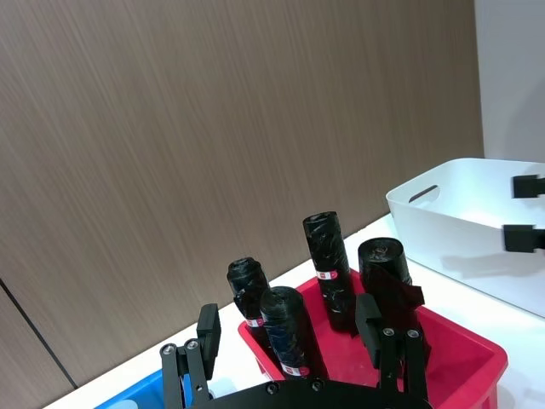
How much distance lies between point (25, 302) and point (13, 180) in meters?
0.172

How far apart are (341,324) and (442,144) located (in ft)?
1.759

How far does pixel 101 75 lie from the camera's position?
45.8 cm

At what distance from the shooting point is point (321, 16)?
584 millimetres

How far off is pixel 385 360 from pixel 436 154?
734mm

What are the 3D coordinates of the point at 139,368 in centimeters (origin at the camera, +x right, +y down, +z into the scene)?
(-21.0, 26.3, 51.9)

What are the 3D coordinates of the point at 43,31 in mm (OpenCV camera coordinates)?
(-292, -213, 422)

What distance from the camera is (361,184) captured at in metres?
0.695

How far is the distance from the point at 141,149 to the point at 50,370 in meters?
0.356

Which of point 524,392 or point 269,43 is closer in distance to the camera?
point 524,392

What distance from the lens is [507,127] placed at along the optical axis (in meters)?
0.785

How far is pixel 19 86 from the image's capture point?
421 mm

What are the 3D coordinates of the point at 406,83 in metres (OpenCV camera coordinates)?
(0.278, -0.242, 0.698)

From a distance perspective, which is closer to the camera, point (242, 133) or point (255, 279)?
point (255, 279)

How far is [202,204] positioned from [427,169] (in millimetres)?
527

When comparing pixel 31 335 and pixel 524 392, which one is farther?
pixel 31 335

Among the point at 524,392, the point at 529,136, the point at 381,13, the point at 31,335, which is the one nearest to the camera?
the point at 524,392

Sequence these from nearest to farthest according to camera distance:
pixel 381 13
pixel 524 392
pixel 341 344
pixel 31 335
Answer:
pixel 524 392 < pixel 341 344 < pixel 31 335 < pixel 381 13

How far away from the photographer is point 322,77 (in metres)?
0.608

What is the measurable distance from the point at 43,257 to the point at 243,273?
30.2cm

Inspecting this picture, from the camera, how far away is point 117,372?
52.3 centimetres

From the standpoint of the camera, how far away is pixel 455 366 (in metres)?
0.345

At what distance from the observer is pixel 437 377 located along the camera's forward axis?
1.178 feet
